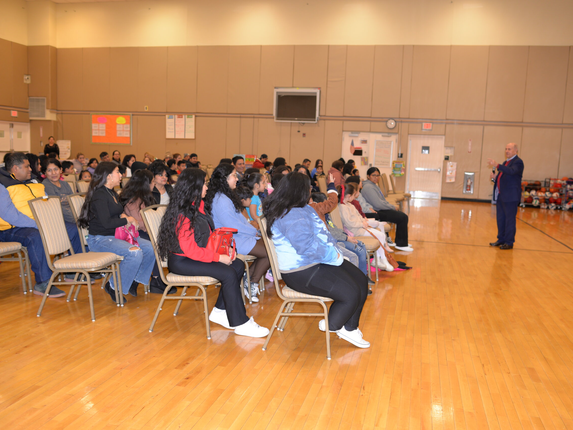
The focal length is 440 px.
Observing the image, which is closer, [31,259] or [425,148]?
[31,259]

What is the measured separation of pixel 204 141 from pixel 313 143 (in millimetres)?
3588

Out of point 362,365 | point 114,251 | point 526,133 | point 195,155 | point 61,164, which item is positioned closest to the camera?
point 362,365

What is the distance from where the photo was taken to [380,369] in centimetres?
272

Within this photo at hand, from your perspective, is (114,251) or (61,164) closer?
(114,251)

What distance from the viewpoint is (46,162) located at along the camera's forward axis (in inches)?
186

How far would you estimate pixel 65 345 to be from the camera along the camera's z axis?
9.59ft

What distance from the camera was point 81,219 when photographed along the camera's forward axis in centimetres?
374

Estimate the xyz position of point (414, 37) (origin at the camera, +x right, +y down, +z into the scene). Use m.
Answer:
(3.86, -5.34, 13.08)

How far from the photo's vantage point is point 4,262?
5.08m

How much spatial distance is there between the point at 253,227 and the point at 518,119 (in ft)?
38.6

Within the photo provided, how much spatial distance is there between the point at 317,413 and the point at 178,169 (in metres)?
7.53

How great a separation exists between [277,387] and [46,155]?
289 inches

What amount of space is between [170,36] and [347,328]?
45.1 ft

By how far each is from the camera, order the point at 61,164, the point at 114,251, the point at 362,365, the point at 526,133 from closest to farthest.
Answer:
the point at 362,365
the point at 114,251
the point at 61,164
the point at 526,133

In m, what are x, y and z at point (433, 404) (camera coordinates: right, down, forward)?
(0.79, 1.02, 2.34)

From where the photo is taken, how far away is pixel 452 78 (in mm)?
12994

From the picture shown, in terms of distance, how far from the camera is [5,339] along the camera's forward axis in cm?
298

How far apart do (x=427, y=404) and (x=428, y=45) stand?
12.8 m

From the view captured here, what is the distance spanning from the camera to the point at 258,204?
4553 millimetres

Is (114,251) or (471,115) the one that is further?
(471,115)

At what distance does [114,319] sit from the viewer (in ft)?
11.2

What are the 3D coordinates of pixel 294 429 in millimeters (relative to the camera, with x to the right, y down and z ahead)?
(37, 1024, 2101)
